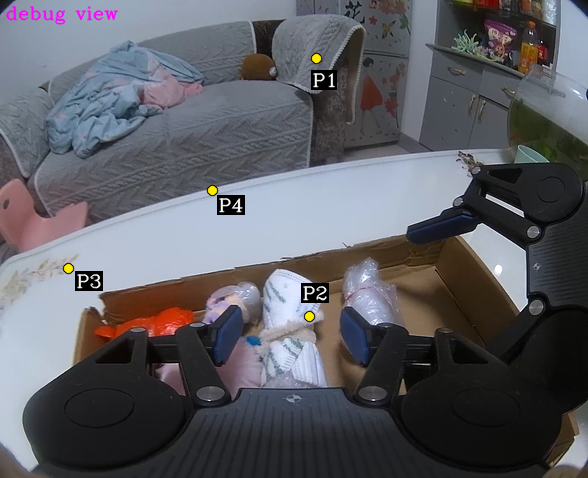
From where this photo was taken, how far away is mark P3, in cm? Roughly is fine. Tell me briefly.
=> Mark P3 sits about 25 centimetres away.
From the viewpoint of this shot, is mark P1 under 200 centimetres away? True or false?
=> True
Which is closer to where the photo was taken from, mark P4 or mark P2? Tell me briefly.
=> I'd say mark P2.
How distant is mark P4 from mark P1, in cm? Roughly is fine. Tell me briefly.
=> ~81 centimetres
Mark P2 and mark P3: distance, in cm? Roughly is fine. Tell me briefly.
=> They're about 29 centimetres apart.
